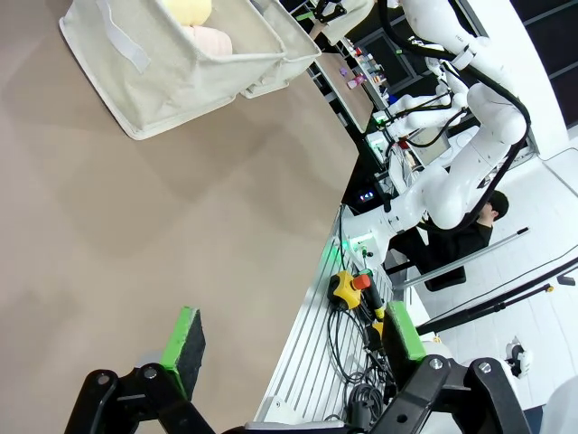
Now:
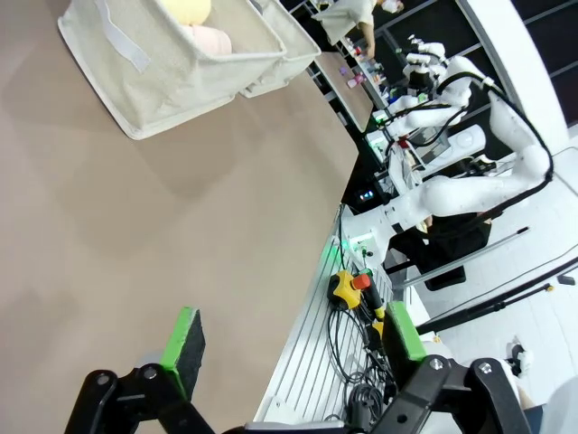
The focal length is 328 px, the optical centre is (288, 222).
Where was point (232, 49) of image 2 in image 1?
[233, 49]
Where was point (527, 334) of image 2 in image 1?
[527, 335]
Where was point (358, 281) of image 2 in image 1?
[358, 281]
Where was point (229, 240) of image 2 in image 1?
[230, 240]
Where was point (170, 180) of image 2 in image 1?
[171, 180]
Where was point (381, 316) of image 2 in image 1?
[381, 317]
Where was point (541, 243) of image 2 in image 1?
[541, 244]
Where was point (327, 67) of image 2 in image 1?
[327, 68]
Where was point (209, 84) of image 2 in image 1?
[209, 85]
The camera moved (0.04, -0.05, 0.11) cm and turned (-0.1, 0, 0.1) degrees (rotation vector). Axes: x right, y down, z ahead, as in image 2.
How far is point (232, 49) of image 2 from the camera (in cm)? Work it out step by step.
In image 1: (233, 49)
Lens distortion: too large to triangulate
Depth by eye ≈ 51.6 cm
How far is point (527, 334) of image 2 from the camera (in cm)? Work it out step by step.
In image 1: (527, 335)
Lens distortion: too large to triangulate
Depth by eye ≈ 193.6 cm
